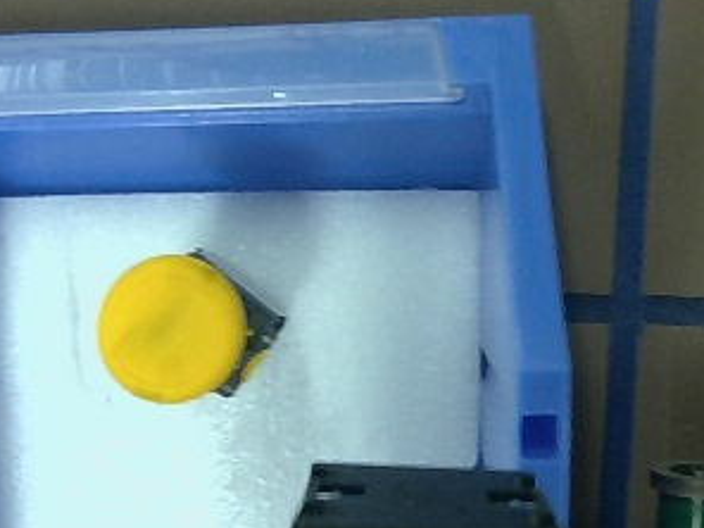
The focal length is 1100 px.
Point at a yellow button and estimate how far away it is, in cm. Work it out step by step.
Pixel: (172, 329)
Opposite edges: (98, 329), (246, 329)
Size in pixels = 246 - 98 = 148 px
Actual size ≈ 3.8 cm
Distance from the camera = focal length × actual size / size in pixels = 1100 × 3.8 / 148 = 28.2 cm
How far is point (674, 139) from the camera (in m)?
0.374
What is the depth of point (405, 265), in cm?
35.6
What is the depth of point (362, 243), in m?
0.356
